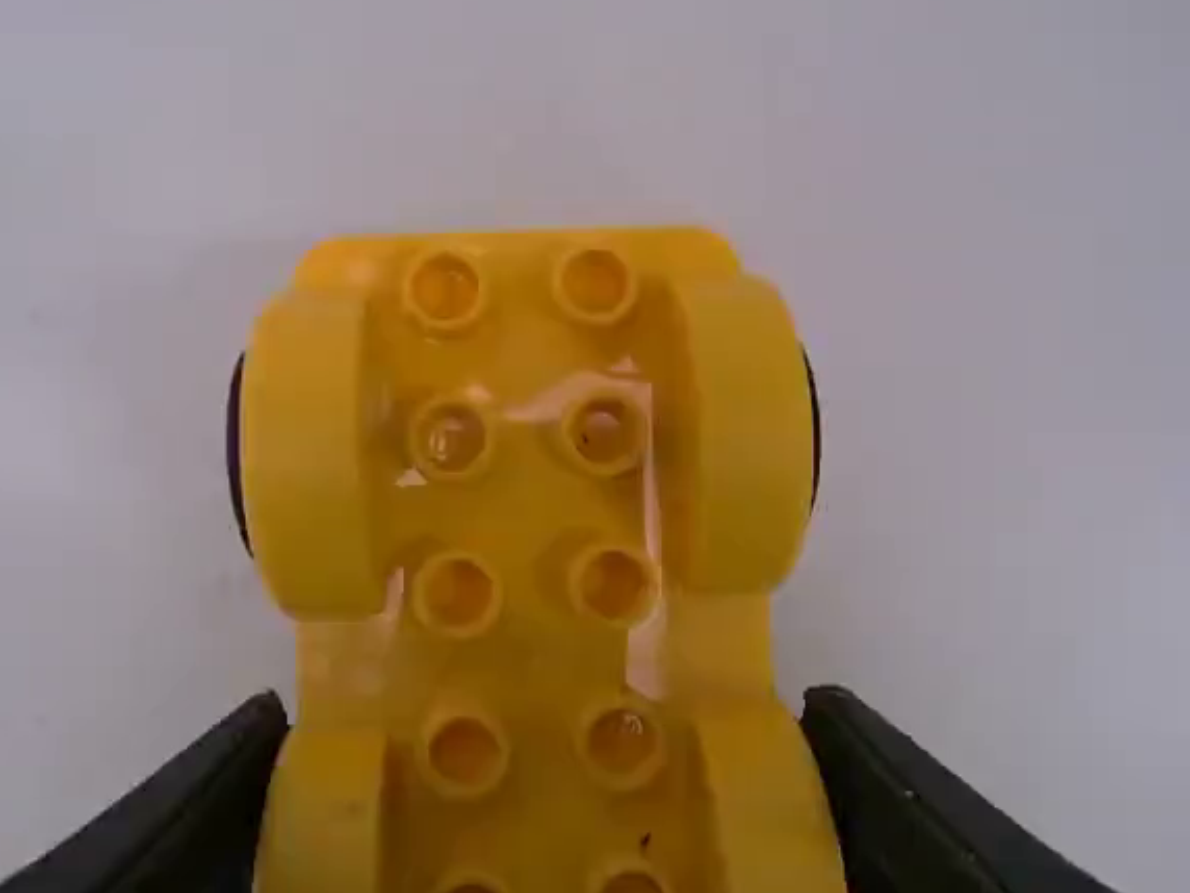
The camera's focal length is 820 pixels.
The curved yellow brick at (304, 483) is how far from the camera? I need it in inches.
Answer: 2.7 inches.
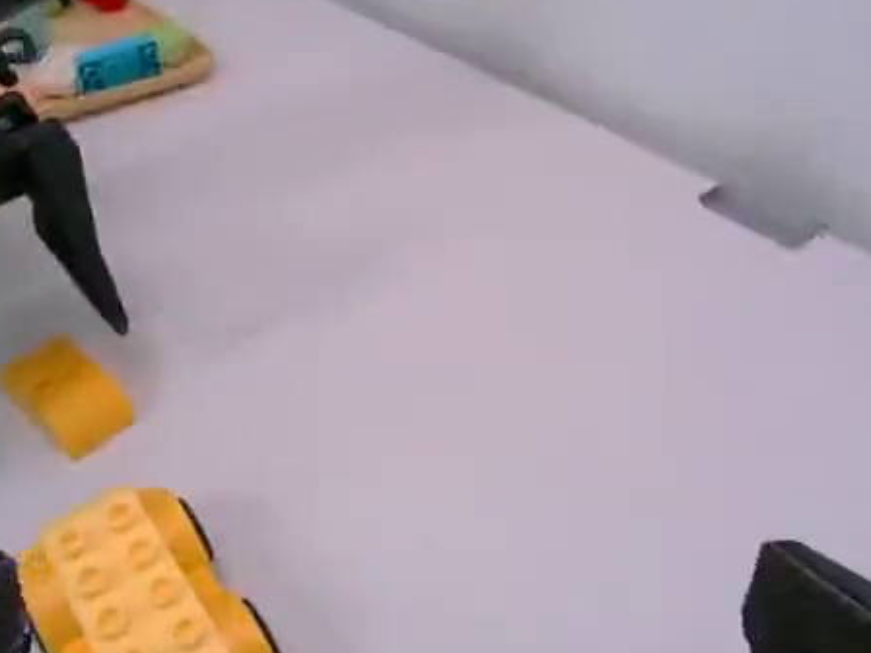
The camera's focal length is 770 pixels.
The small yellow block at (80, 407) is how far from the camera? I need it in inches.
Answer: 12.4 inches.
